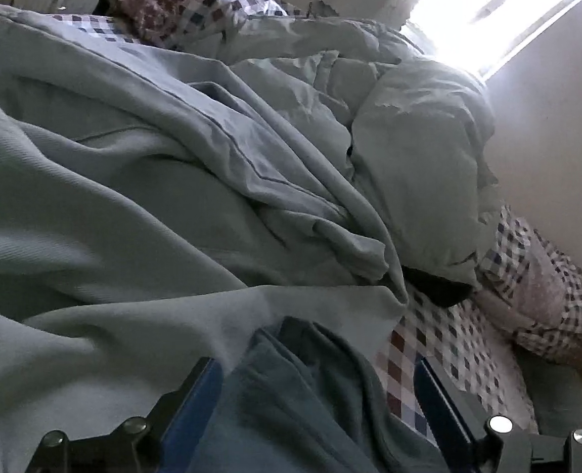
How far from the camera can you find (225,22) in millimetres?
522

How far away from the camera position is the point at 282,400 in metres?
0.15

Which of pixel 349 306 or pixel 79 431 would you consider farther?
pixel 349 306

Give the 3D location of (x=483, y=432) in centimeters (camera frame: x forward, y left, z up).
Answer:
(5.7, -5.0, -5.0)

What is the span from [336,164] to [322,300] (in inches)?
7.43

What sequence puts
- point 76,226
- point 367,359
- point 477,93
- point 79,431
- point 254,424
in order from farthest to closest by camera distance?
point 477,93, point 367,359, point 254,424, point 76,226, point 79,431

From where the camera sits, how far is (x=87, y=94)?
13.1cm

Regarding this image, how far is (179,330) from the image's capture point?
148 millimetres

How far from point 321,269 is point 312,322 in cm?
6.2

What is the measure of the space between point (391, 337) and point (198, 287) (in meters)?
0.27

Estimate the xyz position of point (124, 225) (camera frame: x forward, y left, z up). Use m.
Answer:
(0.135, 0.080, 0.007)

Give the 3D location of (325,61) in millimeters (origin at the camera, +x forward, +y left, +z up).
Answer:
(468, -52, 300)

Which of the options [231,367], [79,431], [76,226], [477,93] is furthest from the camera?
[477,93]

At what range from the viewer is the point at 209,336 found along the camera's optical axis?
161mm

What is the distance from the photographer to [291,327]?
198mm

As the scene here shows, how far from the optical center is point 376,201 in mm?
354

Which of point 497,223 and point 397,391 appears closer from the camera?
point 397,391

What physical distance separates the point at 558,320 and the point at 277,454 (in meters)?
0.98

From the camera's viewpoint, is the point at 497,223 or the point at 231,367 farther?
the point at 497,223

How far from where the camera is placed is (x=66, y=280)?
0.361ft

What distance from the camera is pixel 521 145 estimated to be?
2.957ft

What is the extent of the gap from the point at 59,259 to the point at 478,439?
6.36 inches
